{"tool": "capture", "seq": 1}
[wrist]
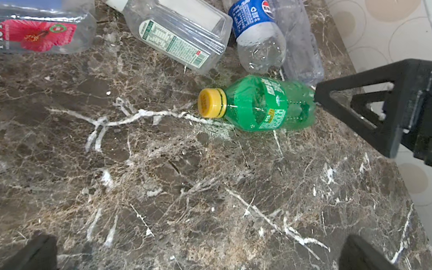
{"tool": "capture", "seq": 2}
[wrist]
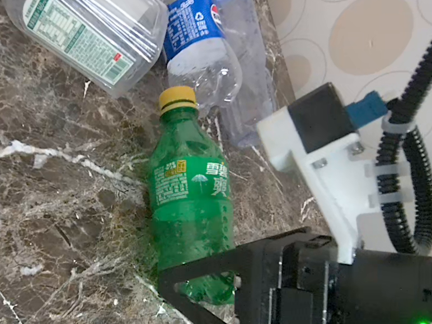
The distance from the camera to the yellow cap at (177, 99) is 30.3 cm.
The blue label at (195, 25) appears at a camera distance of 34.3 cm.
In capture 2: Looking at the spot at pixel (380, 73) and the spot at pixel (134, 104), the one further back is the spot at pixel (380, 73).
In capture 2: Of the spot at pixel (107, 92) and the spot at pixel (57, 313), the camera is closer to the spot at pixel (57, 313).
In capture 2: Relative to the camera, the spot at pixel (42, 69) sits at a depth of 25.3 cm.
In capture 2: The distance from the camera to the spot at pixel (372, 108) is 22.7 cm.
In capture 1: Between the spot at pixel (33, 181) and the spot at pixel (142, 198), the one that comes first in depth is the spot at pixel (33, 181).
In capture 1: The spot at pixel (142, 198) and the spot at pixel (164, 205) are 2.2 cm apart.
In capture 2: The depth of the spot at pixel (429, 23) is 61.8 cm.
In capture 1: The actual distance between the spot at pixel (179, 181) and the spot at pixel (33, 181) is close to 13.0 cm.
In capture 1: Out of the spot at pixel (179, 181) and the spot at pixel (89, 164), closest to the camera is the spot at pixel (89, 164).
